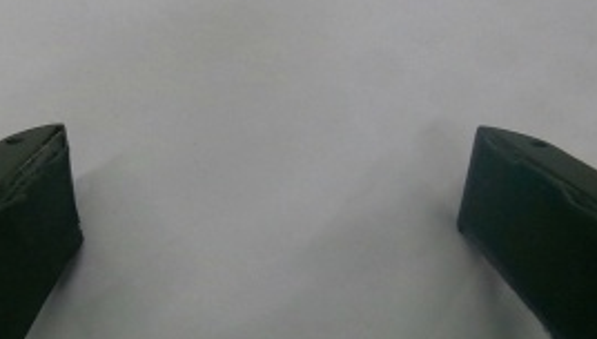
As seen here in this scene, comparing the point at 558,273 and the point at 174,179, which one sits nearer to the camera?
the point at 558,273

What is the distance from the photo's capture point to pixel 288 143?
113mm

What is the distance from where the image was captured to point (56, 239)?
80mm

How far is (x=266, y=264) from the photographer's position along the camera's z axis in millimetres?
102

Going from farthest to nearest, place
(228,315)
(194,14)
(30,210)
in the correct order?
1. (194,14)
2. (228,315)
3. (30,210)

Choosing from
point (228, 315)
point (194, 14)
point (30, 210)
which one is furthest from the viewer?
point (194, 14)

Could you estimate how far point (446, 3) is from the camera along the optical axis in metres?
0.135

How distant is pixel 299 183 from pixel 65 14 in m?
0.074

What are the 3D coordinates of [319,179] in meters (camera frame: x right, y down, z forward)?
(0.004, 0.002, 0.111)

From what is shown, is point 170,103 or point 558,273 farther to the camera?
point 170,103

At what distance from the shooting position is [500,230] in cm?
8.7

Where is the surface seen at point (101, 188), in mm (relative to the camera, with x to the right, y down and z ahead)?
(-43, 4, 102)

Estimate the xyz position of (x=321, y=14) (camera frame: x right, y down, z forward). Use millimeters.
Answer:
(6, -41, 128)

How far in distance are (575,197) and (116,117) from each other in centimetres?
9.0

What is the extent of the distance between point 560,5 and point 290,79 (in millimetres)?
79

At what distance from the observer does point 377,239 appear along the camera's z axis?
107 mm

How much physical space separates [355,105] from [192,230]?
1.93 inches

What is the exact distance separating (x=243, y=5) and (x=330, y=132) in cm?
4.2

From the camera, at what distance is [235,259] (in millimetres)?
101

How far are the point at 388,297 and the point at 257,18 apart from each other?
7.5cm

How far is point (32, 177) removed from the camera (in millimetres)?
72

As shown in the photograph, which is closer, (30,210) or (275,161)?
(30,210)

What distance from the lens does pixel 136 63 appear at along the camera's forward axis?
11.5 cm
